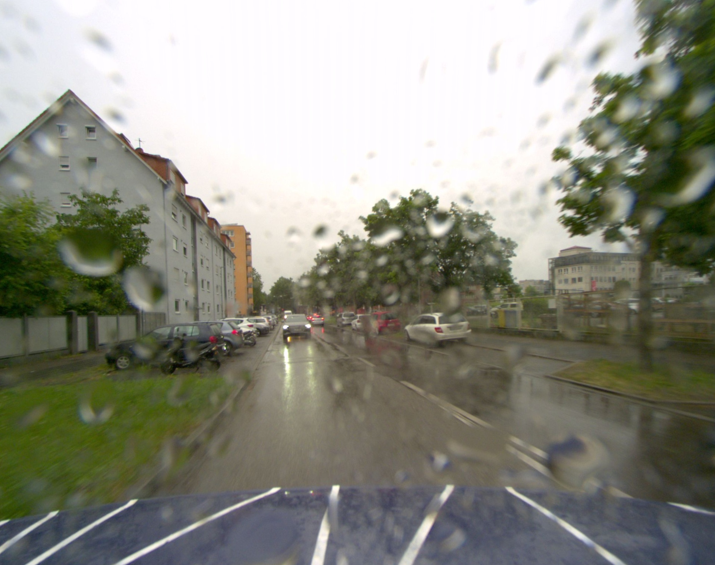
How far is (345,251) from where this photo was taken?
3230cm

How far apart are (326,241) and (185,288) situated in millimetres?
14115

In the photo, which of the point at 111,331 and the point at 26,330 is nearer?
the point at 26,330

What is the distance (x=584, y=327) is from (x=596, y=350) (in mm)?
4096

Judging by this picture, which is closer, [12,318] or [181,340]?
[181,340]

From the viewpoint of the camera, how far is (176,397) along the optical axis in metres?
6.08

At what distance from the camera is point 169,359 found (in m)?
8.81

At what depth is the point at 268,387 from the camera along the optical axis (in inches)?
302

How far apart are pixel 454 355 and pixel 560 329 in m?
4.53

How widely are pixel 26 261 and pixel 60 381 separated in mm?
5935

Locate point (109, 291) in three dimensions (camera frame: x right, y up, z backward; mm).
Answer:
(-13390, -481, -17424)

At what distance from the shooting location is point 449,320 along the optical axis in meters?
14.6

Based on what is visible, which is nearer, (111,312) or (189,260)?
(111,312)

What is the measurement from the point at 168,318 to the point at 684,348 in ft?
95.5

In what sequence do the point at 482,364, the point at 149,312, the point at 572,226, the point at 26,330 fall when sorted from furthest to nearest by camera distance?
the point at 149,312
the point at 26,330
the point at 482,364
the point at 572,226

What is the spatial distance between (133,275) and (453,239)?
22714 mm

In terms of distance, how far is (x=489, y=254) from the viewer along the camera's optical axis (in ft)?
90.4

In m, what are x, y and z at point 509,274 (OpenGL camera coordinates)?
(13.96, 0.56, -32.49)

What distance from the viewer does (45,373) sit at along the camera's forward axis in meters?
10.2

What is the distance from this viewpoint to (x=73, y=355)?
13870mm

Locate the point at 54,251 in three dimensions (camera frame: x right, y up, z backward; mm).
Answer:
(-10823, 1080, -11539)

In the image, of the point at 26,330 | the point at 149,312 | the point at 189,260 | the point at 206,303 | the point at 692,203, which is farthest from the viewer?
the point at 206,303

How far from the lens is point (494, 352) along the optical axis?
12720 mm
